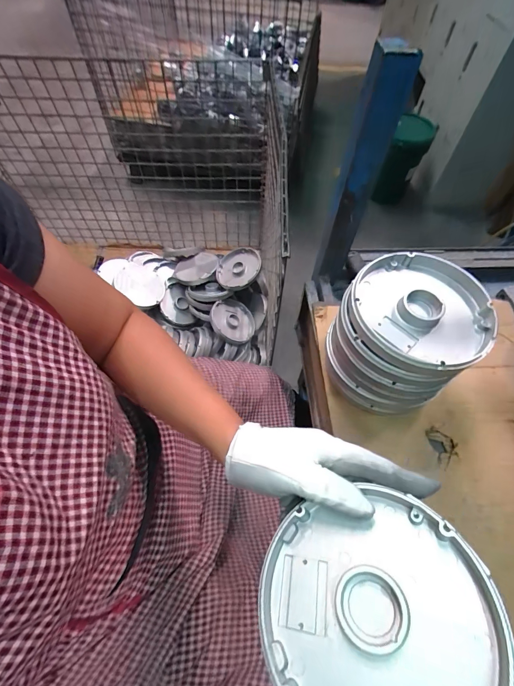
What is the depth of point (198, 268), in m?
0.980
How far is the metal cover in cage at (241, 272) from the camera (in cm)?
94.2
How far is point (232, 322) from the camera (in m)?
0.928
